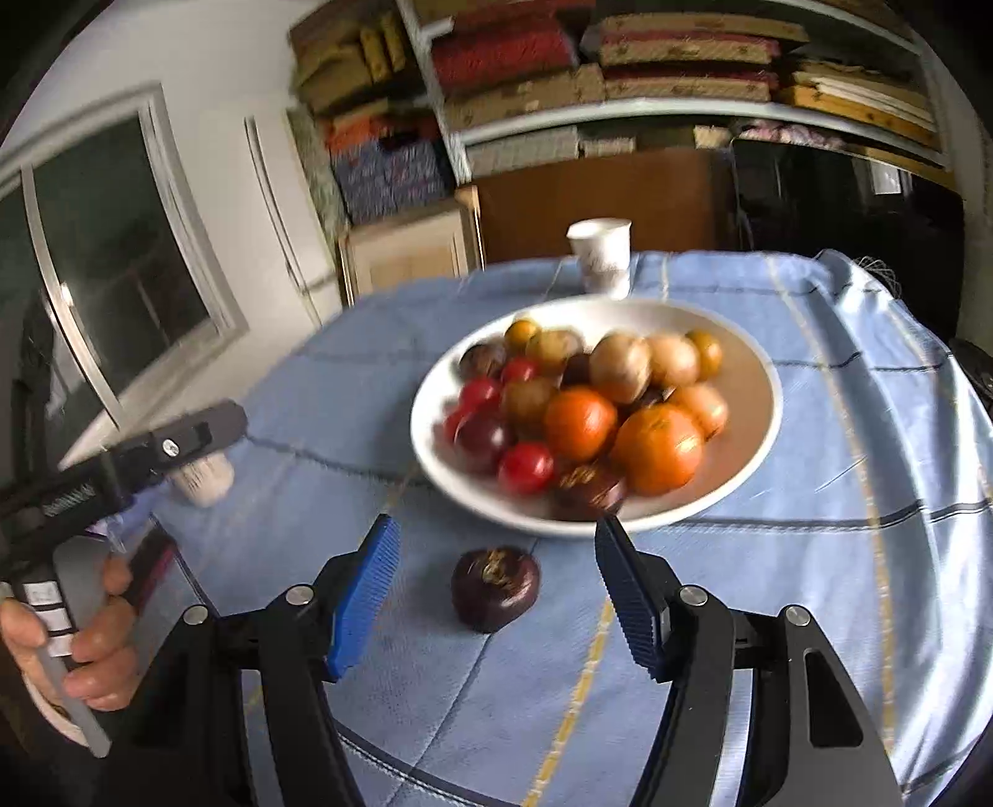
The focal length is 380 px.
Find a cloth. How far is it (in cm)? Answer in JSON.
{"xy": [422, 701], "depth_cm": 14.7}
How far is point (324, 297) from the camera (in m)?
1.48
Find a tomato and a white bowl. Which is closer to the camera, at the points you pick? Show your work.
Tomato: pixel (525, 472), depth ≈ 20.6 cm
White bowl: pixel (746, 379), depth ≈ 22.8 cm
Compare the depths: 20.6 < 22.8
Answer: tomato
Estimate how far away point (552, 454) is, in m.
0.21
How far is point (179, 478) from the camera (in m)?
0.28
